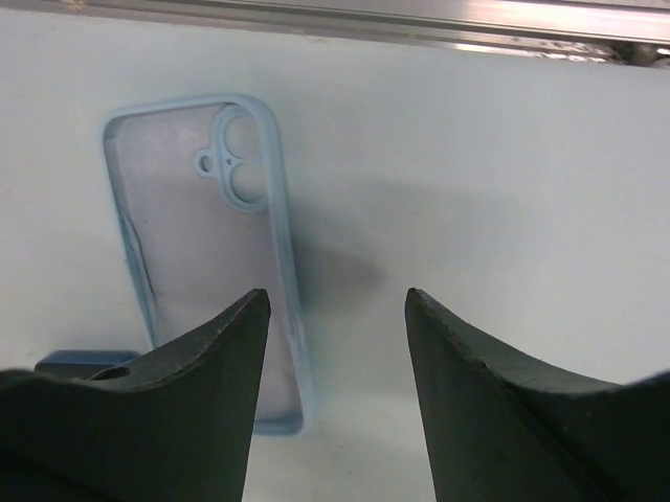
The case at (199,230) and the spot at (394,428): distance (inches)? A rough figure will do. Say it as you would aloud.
five inches
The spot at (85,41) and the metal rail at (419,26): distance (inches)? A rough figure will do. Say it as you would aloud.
six inches
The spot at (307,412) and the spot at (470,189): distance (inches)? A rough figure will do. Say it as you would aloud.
five inches
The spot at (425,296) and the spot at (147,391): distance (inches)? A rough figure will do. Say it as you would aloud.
four inches
